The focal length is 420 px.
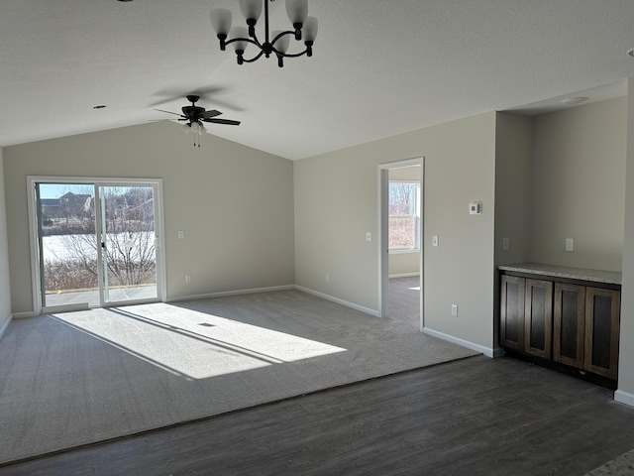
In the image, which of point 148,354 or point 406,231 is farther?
point 406,231

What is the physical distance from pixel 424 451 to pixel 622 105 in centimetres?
341

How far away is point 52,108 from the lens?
13.3 feet

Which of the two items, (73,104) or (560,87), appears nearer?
(560,87)

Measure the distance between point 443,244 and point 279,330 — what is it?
224cm

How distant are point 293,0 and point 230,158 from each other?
18.1 feet

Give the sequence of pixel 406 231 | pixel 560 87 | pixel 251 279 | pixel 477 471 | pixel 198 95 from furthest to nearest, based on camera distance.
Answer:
pixel 406 231 > pixel 251 279 > pixel 198 95 > pixel 560 87 > pixel 477 471

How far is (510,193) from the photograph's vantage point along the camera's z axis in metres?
4.27

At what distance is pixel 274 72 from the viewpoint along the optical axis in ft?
13.3

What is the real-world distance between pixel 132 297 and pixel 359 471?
18.0 feet

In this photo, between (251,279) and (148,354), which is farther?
(251,279)

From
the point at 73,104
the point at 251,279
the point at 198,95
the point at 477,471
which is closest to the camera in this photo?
the point at 477,471

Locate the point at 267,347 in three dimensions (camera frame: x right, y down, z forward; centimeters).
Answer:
(-54, 119, 454)

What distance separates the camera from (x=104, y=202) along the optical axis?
21.4 ft

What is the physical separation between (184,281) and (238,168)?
7.17ft

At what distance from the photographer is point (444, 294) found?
15.7 ft

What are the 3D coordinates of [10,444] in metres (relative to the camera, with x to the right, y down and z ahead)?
(-1.95, 1.31, 2.65)

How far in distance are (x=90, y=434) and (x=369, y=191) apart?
437cm

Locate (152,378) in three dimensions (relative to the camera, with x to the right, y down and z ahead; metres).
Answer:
(-1.47, 1.25, 3.71)

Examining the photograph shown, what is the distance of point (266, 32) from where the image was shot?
231 centimetres

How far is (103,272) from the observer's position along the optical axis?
6.54 metres

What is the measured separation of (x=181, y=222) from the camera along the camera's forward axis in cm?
701

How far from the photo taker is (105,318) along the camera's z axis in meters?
5.88
